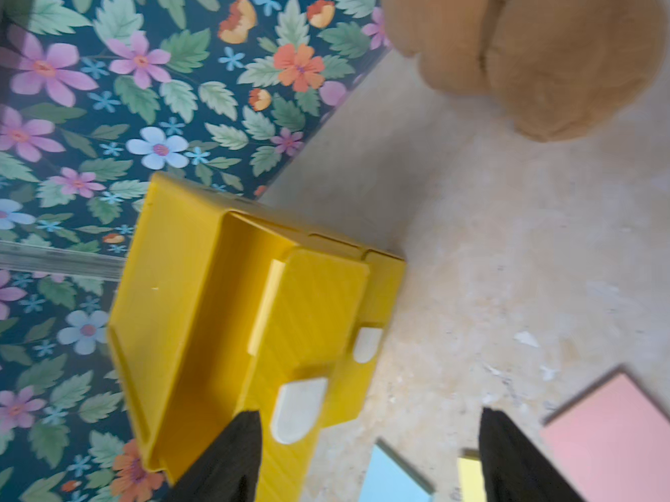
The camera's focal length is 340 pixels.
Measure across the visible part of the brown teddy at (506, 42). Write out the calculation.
Actual span ≈ 21.8 cm
Edges: (391, 42), (666, 42)
Span in pixels = 666 − 391 = 275 px
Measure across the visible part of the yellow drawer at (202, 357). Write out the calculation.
Actual span ≈ 28.9 cm
Edges: (108, 328), (362, 408)
Span in pixels = √((362 − 108)² + (408 − 328)²) = 266 px
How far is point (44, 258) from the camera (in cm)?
66.9
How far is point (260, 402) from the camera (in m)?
0.195
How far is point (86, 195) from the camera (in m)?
0.605
